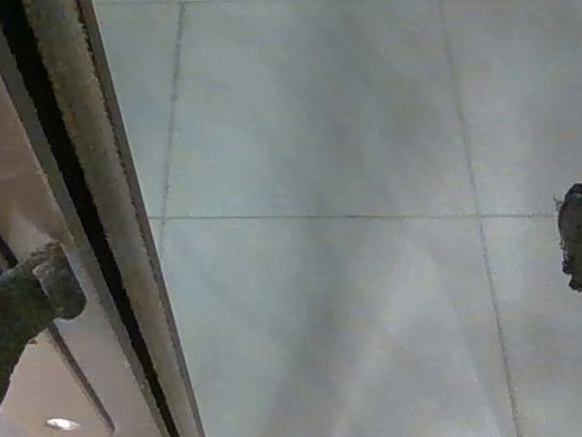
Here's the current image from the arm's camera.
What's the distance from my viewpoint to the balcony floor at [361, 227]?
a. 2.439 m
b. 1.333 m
b
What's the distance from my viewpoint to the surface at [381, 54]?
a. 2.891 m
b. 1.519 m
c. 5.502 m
b
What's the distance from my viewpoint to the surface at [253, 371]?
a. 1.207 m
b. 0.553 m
a
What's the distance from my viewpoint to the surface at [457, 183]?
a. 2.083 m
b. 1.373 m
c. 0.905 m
b
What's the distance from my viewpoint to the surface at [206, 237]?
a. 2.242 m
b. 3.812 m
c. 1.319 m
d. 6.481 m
c
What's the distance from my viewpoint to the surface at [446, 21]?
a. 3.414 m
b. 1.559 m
b
